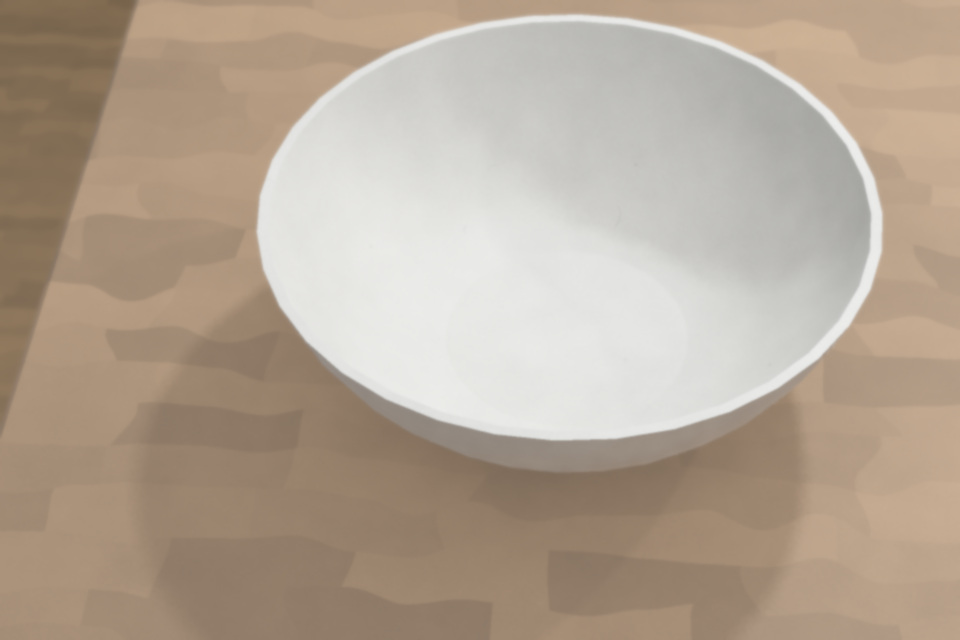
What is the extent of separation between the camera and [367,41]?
722 mm

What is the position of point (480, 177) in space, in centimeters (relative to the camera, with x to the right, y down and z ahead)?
(0.0, -4.6, 64.2)

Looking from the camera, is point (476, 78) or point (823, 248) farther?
point (476, 78)

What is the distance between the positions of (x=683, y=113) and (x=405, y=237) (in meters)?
0.10

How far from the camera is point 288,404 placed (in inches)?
23.63

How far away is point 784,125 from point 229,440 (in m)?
0.19

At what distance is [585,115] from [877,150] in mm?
105

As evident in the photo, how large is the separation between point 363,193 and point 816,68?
183 millimetres

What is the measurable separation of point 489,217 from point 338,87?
67 millimetres

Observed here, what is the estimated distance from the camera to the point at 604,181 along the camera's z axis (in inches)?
25.36

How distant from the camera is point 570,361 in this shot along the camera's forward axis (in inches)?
23.79

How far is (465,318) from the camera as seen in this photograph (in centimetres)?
61.8

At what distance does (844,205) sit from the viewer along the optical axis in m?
0.59

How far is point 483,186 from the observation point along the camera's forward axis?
0.64m

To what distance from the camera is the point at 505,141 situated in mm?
644

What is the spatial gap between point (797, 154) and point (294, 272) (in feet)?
0.52

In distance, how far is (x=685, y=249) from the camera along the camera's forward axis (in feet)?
2.07

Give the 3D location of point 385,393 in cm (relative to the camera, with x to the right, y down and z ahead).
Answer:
(-2.5, 1.9, 52.4)

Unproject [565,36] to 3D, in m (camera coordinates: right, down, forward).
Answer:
(0.027, -0.090, 0.635)

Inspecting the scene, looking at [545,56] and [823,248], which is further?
[545,56]

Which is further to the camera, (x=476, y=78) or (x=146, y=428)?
(x=476, y=78)
